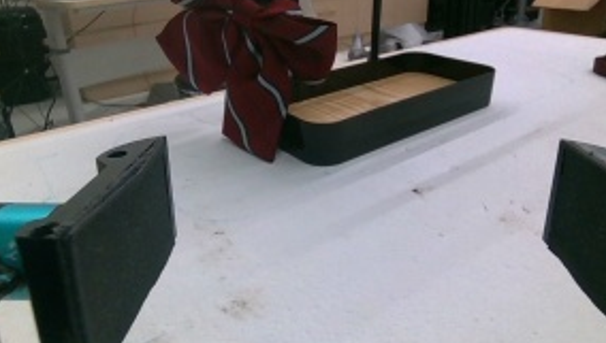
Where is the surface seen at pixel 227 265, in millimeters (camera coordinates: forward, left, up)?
(216, 34, -43)

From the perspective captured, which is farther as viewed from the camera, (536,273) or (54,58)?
(54,58)

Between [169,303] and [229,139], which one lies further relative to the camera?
[229,139]

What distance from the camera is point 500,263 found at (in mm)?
209

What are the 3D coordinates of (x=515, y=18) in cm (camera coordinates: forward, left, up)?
(340.8, -162.2, 117.3)

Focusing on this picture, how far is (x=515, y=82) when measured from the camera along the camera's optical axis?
1.462 feet

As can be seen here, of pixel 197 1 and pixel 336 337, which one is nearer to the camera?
pixel 336 337

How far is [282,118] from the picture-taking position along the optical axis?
302 millimetres

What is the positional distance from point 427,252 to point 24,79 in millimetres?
2709

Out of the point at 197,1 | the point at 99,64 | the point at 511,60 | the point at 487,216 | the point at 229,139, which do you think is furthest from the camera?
the point at 99,64

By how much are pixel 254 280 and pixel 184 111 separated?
0.774 feet

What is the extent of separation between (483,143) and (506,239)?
0.115 meters

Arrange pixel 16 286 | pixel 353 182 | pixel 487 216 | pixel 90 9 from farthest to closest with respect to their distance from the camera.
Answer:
pixel 90 9, pixel 353 182, pixel 487 216, pixel 16 286

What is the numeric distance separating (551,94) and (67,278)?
44.3cm

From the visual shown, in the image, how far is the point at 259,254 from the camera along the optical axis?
0.221m

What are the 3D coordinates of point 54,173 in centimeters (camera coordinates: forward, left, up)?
(30.6, 16.3, -0.1)

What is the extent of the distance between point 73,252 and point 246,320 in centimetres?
13.0

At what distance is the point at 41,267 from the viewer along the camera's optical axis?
2.47 inches

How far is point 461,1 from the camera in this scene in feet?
5.424

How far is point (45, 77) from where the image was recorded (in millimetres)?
2444

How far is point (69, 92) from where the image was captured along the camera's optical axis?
5.464ft

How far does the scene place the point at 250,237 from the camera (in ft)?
0.768

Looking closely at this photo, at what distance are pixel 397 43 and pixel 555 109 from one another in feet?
7.438
